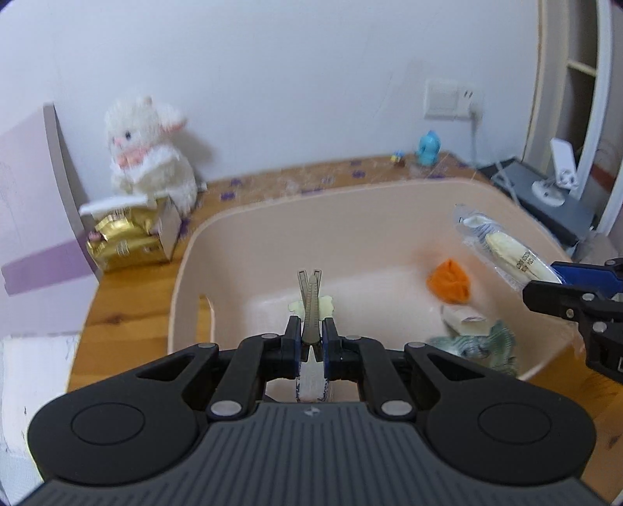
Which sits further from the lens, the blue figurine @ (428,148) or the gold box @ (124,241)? The blue figurine.
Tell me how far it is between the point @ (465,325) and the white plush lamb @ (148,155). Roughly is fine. approx 19 inches
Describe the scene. A black gripper reaches over a pale plastic tub on a wooden table, with a few items inside the tub, including something orange and a crumpled cloth. A white plush toy and a gold box sit at the left, and a small blue figure stands near the wall behind the tub. Part of another black gripper or arm is visible at the right.
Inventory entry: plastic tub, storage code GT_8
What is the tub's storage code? The tub's storage code is GT_8.
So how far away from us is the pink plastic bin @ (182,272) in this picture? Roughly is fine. 8 inches or so.
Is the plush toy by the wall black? No, the plush toy by the wall is white.
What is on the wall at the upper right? It is a white switch and socket panel with something plugged in.
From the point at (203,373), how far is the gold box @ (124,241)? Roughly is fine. About 15 inches.
